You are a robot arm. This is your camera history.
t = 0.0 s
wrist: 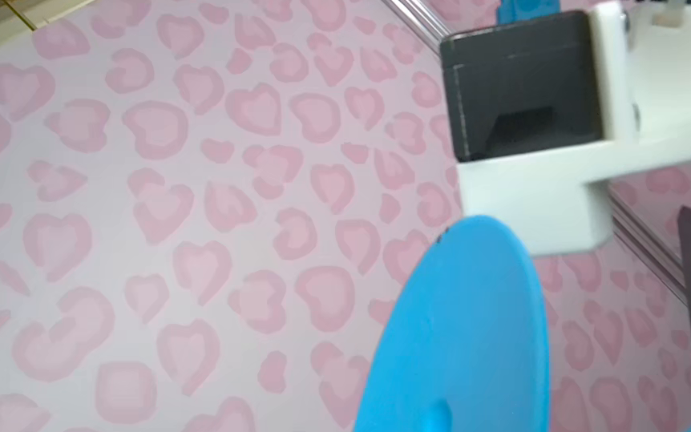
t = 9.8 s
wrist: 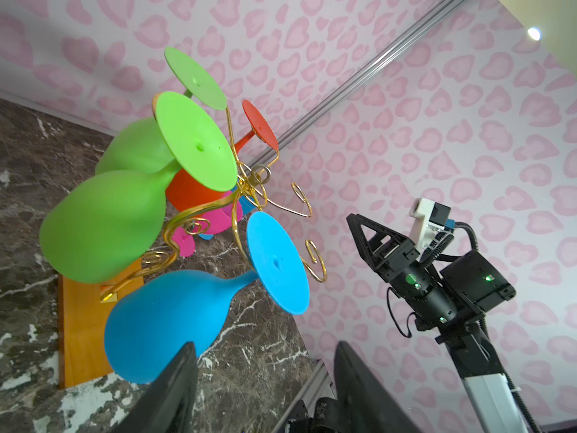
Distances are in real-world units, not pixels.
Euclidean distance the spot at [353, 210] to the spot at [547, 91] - 54.5cm
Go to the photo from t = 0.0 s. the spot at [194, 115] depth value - 65.5cm
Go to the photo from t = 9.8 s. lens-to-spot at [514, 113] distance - 71.6cm
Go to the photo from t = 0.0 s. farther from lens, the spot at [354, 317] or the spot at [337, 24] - the spot at [337, 24]
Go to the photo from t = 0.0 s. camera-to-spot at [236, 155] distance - 65.5cm
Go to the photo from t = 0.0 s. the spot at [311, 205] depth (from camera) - 66.4cm
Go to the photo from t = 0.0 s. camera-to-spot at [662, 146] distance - 9.5cm
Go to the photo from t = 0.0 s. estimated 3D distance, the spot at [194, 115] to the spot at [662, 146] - 61.6cm
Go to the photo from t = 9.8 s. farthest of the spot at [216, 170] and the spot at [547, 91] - the spot at [547, 91]
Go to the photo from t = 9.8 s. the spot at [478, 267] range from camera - 38.2cm
